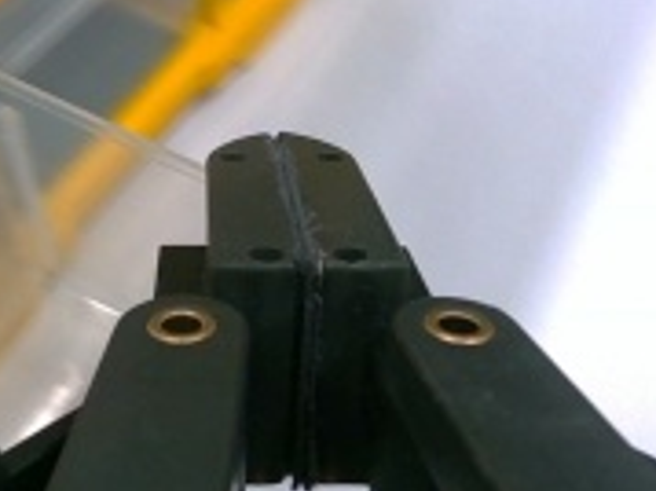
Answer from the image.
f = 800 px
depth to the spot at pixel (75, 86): 24.6 cm
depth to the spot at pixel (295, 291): 8.5 cm
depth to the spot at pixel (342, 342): 8.6 cm
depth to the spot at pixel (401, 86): 33.7 cm
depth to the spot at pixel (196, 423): 6.5 cm
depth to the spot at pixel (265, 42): 34.2 cm
